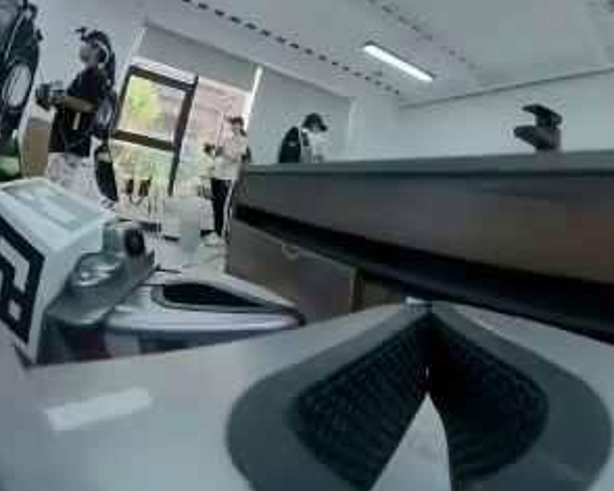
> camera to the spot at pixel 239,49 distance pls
4.25 metres
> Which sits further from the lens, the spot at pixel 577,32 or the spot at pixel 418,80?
the spot at pixel 418,80
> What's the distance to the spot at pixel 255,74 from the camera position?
4.61 metres
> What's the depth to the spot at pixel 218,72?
4.42 metres
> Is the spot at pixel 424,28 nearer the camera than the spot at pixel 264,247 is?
no
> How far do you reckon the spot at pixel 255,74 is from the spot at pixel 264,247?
4.94 metres
